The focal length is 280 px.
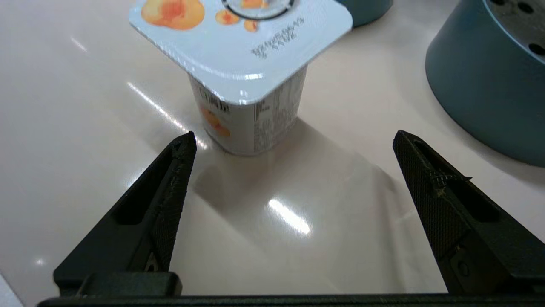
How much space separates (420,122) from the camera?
0.17 m

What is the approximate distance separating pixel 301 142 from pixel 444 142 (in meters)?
0.09

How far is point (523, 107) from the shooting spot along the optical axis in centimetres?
13.9

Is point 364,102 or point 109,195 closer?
point 109,195

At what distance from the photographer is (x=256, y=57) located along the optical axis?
0.309ft

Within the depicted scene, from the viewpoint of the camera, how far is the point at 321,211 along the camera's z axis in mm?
140

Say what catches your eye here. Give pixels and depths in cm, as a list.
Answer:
- cup (247,72): 9.2 cm

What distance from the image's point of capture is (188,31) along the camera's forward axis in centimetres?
9.6

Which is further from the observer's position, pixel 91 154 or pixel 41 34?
pixel 41 34

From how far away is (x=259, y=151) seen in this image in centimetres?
14.9

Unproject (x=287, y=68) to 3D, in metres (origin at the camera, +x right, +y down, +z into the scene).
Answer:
(0.004, -0.029, 0.094)

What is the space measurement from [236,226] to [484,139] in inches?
5.94

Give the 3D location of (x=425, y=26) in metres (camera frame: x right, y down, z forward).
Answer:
(0.118, -0.099, 0.216)

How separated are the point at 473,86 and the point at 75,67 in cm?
24.0

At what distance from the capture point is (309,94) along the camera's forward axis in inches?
6.96

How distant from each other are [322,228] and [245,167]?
5.1 cm

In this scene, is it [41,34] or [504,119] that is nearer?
[504,119]

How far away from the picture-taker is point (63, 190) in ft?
0.45
